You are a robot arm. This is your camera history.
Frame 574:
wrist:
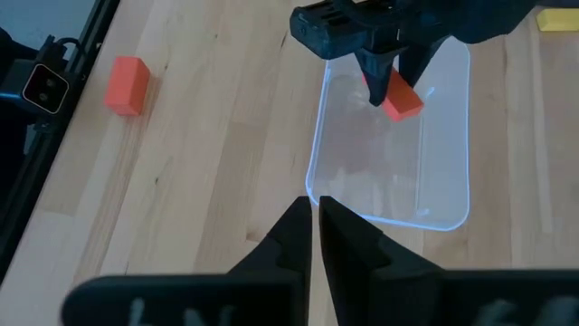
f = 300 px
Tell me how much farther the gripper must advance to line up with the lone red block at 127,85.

Around 9.7 inches forward.

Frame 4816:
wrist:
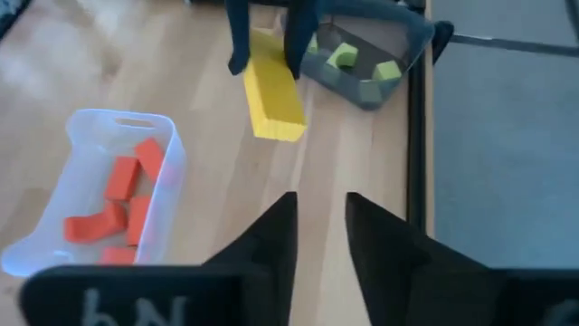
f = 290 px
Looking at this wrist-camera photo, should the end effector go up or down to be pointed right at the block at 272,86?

It has to go up to point at the block at 272,86.

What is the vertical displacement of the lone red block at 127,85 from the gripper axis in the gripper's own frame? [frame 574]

Should be 0.9 inches up.

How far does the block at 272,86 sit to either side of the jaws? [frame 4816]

0.7 inches to the left, approximately.

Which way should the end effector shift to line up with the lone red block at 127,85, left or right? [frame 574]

For the lone red block at 127,85, it's left.

